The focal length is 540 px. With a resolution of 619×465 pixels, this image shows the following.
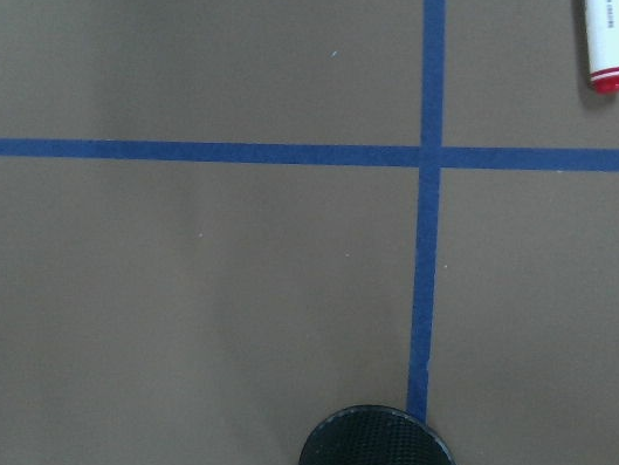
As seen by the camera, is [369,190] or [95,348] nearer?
[369,190]

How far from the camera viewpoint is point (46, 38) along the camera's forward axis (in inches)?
11.24

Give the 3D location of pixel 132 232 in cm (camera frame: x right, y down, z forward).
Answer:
(-9.4, 0.0, 28.6)

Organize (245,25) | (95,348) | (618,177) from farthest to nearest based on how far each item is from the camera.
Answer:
(95,348) > (245,25) > (618,177)

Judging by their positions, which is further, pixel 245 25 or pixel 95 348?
pixel 95 348

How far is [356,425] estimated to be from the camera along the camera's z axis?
25.9 centimetres

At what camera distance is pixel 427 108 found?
251 mm

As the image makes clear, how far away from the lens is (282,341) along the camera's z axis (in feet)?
0.905

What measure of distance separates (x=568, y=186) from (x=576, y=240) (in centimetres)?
2.5

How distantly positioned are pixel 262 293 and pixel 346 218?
58 mm

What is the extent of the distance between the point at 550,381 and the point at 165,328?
195 mm

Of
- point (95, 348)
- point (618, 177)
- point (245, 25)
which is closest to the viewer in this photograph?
point (618, 177)

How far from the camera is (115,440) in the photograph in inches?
11.84

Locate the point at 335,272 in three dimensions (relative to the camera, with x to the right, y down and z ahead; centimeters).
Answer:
(1.3, 2.0, 26.7)

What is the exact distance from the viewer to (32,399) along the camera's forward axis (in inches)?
12.17

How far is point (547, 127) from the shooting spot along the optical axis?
9.53 inches

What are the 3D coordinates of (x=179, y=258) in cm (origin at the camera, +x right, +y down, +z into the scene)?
(-6.8, 1.4, 28.2)

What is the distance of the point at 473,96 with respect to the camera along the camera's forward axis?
247 mm

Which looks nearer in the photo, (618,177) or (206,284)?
(618,177)

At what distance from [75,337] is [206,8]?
189 millimetres

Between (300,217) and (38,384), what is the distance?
7.21 inches

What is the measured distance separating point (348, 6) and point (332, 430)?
0.202 m

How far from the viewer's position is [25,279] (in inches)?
11.89
